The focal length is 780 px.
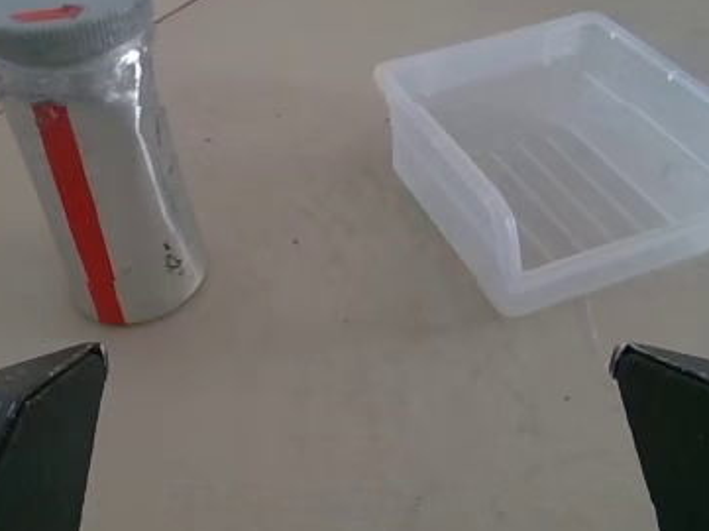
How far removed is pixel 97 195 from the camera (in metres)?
0.22

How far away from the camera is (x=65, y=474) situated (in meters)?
0.08

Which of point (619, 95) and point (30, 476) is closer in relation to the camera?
point (30, 476)

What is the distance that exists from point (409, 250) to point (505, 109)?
7.7 centimetres

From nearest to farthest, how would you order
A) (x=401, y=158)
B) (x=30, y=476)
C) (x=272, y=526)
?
(x=30, y=476), (x=272, y=526), (x=401, y=158)

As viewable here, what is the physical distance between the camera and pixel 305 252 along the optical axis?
0.26 m

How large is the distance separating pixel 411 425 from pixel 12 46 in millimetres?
143

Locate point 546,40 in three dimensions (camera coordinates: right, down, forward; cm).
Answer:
(6.9, -8.1, 29.4)

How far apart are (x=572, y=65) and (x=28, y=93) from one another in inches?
7.84

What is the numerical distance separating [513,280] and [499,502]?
66 millimetres

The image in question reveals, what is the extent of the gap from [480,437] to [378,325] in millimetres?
49

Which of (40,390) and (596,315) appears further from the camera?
(596,315)

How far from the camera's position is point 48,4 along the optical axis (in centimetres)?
19.3

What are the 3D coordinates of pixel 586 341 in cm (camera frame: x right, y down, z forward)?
(6.9, 2.3, 23.6)

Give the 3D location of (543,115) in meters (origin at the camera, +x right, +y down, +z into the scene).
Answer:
(0.072, -0.058, 0.312)

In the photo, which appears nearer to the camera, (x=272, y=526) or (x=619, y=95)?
(x=272, y=526)

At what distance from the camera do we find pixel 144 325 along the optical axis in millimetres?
241

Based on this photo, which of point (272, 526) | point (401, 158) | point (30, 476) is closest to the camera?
point (30, 476)

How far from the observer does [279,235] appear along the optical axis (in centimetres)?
27.1

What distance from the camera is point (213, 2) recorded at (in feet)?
1.27

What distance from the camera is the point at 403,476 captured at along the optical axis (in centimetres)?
20.3

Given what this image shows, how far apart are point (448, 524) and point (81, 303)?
0.13m

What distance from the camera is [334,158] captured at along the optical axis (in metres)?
0.30
